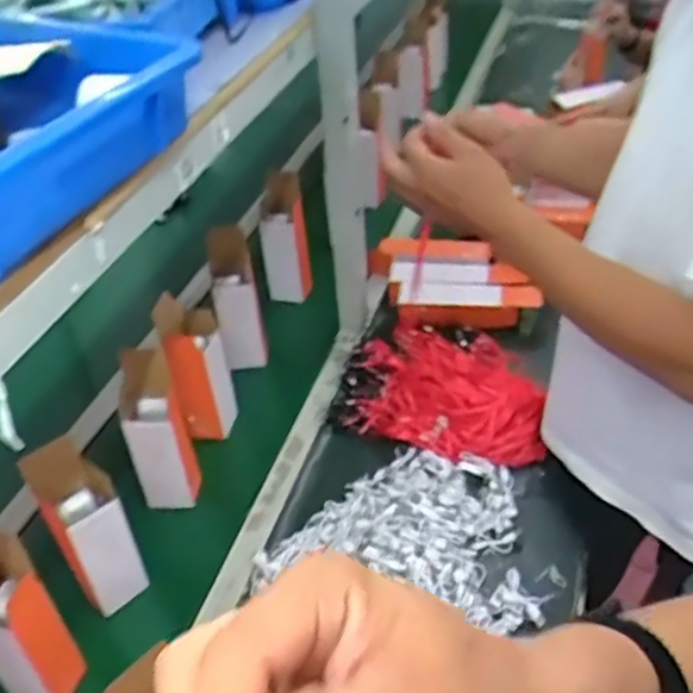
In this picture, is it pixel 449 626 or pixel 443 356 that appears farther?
pixel 443 356

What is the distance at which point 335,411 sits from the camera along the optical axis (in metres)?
1.16

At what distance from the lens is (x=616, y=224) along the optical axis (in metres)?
1.04

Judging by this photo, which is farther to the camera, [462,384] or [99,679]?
[462,384]

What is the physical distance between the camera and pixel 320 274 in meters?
1.44

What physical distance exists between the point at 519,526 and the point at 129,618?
0.53 meters

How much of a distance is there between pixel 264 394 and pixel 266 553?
0.38 meters

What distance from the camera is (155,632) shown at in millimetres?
991

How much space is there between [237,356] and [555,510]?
58.2 cm

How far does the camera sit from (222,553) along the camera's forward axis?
108.5cm

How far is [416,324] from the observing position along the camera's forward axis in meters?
1.29

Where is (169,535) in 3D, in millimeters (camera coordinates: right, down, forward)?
(-253, 270, 1040)

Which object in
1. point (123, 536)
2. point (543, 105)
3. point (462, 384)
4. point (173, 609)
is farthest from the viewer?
point (543, 105)

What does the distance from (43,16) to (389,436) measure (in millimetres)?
713

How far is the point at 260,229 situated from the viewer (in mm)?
1357

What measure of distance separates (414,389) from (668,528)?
1.514 feet

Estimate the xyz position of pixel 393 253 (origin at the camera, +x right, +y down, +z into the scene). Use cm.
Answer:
(9.7, -19.3, 149.9)

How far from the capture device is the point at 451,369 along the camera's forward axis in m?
1.18

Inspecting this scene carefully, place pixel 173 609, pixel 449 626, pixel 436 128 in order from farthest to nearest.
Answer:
pixel 173 609
pixel 436 128
pixel 449 626

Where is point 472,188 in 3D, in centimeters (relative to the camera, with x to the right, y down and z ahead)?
(12.7, -16.0, 73.7)

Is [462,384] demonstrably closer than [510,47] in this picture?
Yes

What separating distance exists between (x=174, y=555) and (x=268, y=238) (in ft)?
1.98

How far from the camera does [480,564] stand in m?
0.92
